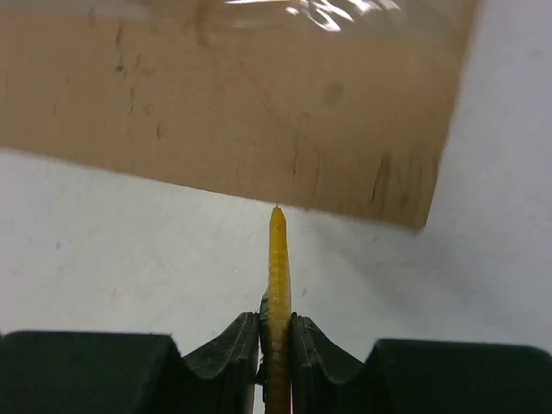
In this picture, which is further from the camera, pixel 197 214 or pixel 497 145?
pixel 197 214

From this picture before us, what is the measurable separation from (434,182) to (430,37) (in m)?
0.077

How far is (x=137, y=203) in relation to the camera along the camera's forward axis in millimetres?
239

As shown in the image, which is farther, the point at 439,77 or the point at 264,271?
the point at 264,271

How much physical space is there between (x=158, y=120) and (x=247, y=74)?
0.219 feet

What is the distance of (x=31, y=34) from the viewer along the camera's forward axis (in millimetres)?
225

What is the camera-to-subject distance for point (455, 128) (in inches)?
7.25

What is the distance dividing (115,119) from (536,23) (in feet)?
0.805

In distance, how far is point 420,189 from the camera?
0.196 metres

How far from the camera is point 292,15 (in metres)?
0.188

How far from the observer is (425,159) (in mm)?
191

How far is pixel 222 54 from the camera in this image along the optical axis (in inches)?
7.92

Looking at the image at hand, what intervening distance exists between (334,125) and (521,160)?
102 millimetres

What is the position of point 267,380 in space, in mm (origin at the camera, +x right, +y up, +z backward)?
(-2, -57, -110)

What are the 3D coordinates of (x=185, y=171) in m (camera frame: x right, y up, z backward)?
(-0.059, 0.023, -0.225)

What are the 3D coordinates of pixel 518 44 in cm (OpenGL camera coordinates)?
(12.3, 8.1, -16.9)

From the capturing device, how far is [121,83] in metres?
0.218

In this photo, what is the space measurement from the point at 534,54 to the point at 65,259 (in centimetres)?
33.2

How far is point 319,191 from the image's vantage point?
209 millimetres

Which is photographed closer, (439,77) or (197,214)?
(439,77)

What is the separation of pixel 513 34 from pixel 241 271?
0.204 metres
